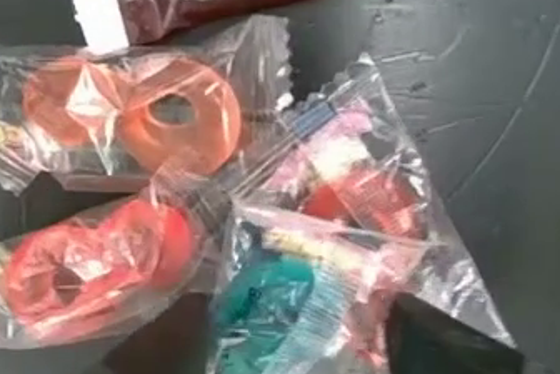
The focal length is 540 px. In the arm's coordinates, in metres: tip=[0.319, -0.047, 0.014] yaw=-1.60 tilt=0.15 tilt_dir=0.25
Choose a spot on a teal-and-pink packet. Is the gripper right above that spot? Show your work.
Teal-and-pink packet: at (260, 298)
Where the gripper would land: (294, 316)
Error right in the picture ≈ -0.007 m
Error up in the picture ≈ 0.006 m
Picture right, in the arm's axes = (cos(yaw), sin(yaw)) = (cos(-1.60), sin(-1.60)) = (-0.029, -1.000)
Picture up, in the arm's axes = (-sin(yaw), cos(yaw)) = (1.000, -0.029)
Move = error right × picture right + error up × picture up = -0.007 × (-0.029, -1.000) + 0.006 × (1.000, -0.029) = (0.006, 0.007) m
Target = tip + move = (0.319, -0.047) + (0.006, 0.007) = (0.325, -0.040) m
Distance to move = √(0.006² + 0.007²) = 0.009 m
Lined up (within 0.02 m)? 0.009 < 0.02, so yes
